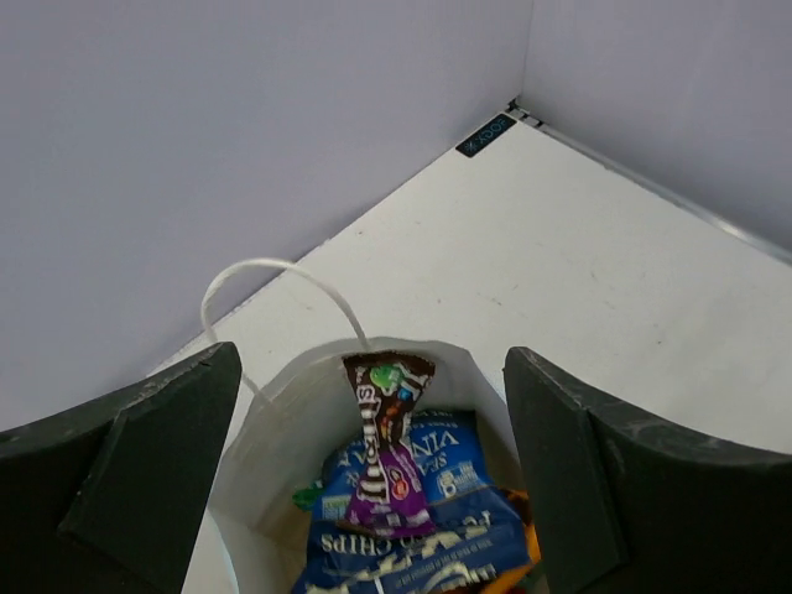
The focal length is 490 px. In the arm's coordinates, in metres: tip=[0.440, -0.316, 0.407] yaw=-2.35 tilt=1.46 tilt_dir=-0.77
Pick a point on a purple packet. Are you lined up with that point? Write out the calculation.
Purple packet: at (389, 380)
Where the gripper would land, going straight down: (411, 481)
Error right in the picture ≈ -0.011 m
Error up in the picture ≈ 0.057 m
Picture right, in the arm's axes = (cos(yaw), sin(yaw)) = (cos(-2.35), sin(-2.35)) = (-0.703, -0.711)
Picture up, in the arm's axes = (-sin(yaw), cos(yaw)) = (0.711, -0.703)
Move = error right × picture right + error up × picture up = -0.011 × (-0.703, -0.711) + 0.057 × (0.711, -0.703) = (0.048, -0.032) m
New position = tip + move = (0.440, -0.316) + (0.048, -0.032) = (0.488, -0.348) m
Distance to move = √(0.048² + (-0.032)²) = 0.058 m
Lined up (within 0.02 m)? 0.058 ≥ 0.02, so no
